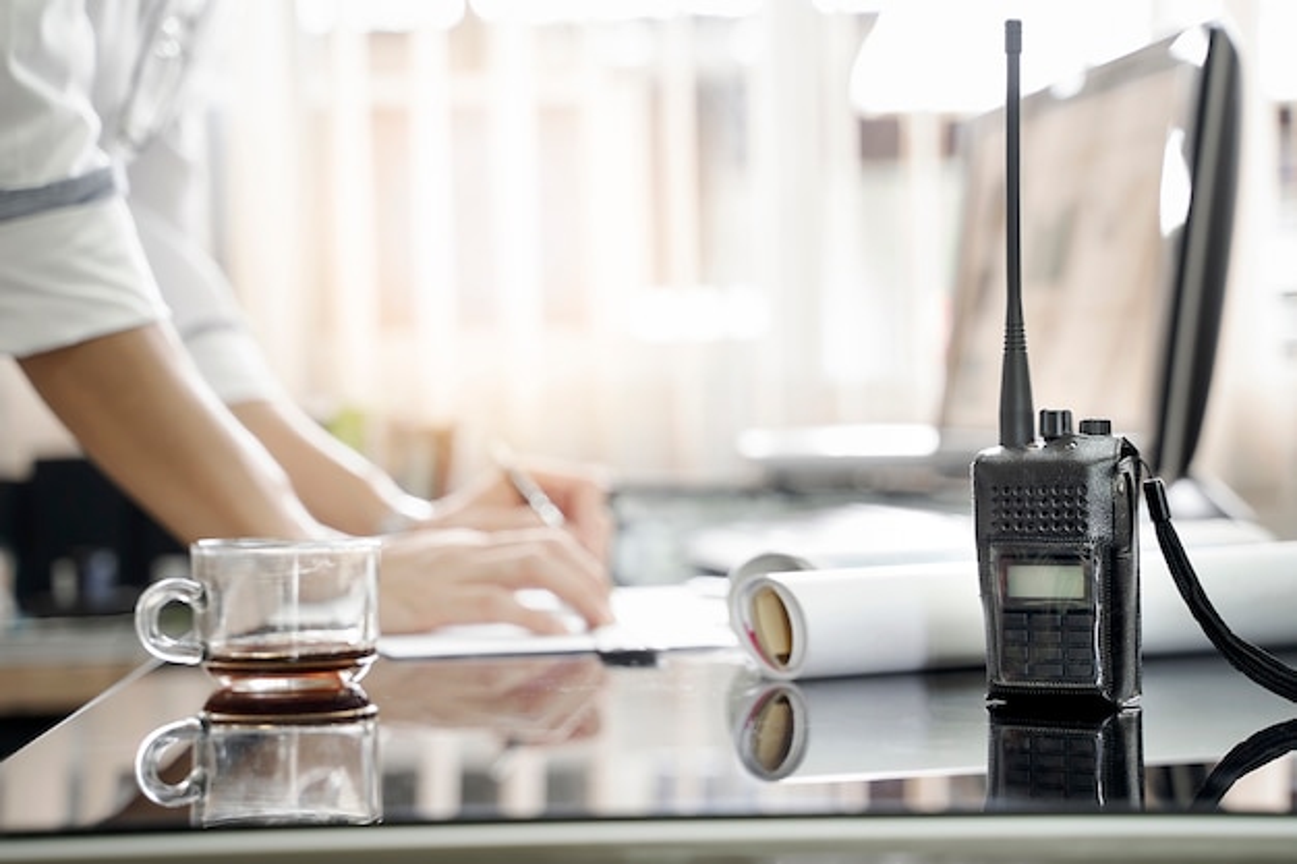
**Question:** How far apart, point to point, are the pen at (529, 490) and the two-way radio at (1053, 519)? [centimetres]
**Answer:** They're about 87.8cm apart.

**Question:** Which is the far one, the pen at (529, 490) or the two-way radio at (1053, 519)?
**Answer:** The pen, I'd say.

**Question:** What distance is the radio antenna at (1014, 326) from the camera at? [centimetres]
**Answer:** It's roughly 120.5cm from the lens.

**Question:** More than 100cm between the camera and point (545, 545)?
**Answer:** Yes

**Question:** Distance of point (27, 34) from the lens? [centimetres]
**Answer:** It's about 174.7cm away.

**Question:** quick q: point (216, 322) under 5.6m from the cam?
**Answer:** Yes

